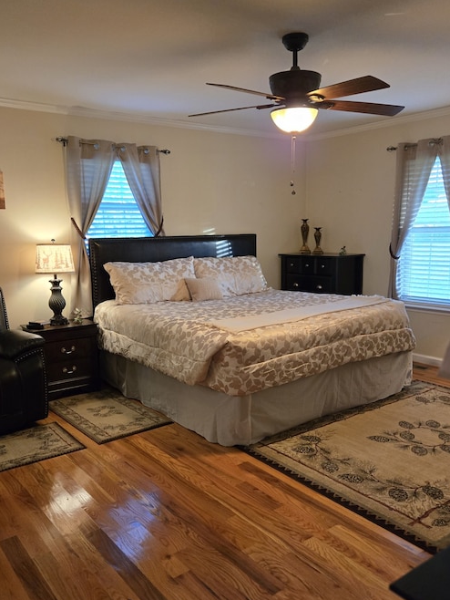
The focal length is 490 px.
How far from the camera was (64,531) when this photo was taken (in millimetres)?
2324

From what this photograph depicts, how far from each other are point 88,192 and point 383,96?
2.74 meters

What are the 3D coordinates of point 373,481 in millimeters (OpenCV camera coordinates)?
(837, 1023, 2746)

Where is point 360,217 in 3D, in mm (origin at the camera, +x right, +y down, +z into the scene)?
(1549, -942, 5683)

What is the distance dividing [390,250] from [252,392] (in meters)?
2.98

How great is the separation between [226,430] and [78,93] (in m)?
2.92

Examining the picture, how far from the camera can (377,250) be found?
218 inches

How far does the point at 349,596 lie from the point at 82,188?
387 cm

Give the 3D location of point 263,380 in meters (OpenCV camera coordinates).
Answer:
(0.24, 0.51, 3.10)

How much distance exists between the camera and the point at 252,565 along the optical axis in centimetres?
208

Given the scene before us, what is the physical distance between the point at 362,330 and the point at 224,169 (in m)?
2.70

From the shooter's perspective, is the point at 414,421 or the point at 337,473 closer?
the point at 337,473

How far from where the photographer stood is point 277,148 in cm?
598

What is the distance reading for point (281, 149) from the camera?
6.01 m

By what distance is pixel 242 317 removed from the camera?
3.56 m

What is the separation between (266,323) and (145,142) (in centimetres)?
258

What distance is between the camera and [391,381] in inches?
161

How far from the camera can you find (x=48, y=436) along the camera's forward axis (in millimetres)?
3410

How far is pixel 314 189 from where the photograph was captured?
6177 millimetres

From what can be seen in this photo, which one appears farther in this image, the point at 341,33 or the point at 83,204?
the point at 83,204

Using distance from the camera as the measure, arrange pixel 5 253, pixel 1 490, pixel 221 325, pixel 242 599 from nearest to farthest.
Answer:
pixel 242 599 < pixel 1 490 < pixel 221 325 < pixel 5 253

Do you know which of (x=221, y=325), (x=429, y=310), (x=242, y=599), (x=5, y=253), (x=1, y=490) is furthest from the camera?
(x=429, y=310)

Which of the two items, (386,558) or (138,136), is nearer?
(386,558)
